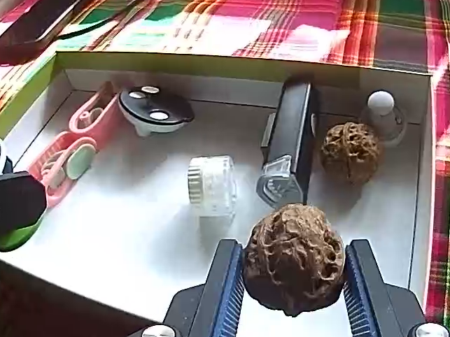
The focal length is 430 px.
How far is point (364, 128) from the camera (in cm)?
20.2
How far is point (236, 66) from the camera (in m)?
0.233
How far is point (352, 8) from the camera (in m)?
0.329
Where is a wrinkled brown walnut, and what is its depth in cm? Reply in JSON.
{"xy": [293, 255], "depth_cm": 10.2}
